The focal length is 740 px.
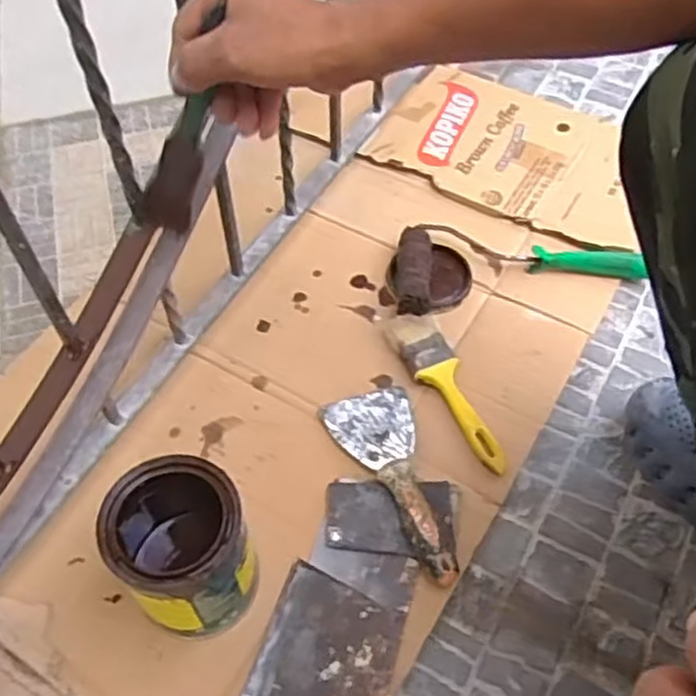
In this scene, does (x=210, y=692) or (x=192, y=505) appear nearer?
(x=210, y=692)

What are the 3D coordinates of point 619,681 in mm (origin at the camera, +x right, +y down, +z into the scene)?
(227, 279, 605)

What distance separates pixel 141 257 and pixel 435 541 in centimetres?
34.7

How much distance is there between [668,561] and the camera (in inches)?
26.17

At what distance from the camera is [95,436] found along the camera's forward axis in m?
0.675

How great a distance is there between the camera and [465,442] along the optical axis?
72.3 centimetres

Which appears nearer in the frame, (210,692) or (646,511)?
(210,692)

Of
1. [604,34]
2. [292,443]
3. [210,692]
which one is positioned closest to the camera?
[604,34]

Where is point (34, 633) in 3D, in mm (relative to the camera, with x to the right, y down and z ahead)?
(-270, 246, 620)

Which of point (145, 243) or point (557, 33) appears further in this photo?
point (145, 243)

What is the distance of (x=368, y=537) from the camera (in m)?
0.658

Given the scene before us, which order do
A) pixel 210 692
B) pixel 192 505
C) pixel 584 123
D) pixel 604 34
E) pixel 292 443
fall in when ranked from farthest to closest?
pixel 584 123 → pixel 292 443 → pixel 192 505 → pixel 210 692 → pixel 604 34

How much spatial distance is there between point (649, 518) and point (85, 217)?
0.742 meters

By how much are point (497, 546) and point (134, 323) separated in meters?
0.387

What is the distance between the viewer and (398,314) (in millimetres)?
807

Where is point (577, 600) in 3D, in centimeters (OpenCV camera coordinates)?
(20.3, 22.3, 64.3)

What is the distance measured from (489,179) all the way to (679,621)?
563mm

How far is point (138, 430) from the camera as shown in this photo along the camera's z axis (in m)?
0.731

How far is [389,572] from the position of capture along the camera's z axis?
2.119 feet

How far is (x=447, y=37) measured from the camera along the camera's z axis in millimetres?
441

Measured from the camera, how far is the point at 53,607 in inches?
25.02

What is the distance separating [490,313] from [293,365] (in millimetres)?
227

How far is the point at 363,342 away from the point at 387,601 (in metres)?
0.287
